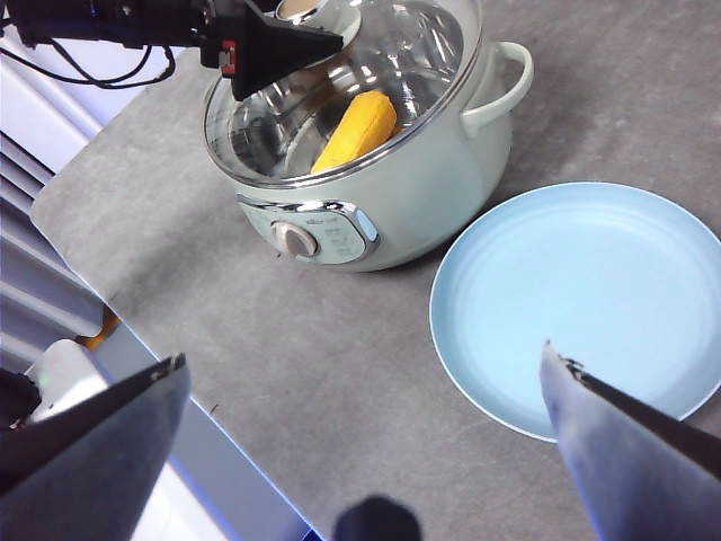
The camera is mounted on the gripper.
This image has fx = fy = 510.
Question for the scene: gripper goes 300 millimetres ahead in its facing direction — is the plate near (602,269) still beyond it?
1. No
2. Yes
1
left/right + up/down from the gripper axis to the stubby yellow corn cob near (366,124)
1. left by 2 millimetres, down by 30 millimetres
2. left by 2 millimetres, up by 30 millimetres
2
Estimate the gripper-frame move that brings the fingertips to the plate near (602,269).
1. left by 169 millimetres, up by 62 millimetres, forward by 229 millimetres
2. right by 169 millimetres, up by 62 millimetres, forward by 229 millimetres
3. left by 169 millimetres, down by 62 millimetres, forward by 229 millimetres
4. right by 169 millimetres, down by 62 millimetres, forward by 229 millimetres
4
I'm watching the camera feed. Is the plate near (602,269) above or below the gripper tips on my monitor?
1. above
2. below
1
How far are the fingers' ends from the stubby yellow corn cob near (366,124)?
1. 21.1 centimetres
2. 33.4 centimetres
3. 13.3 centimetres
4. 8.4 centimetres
2
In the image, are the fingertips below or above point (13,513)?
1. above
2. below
1
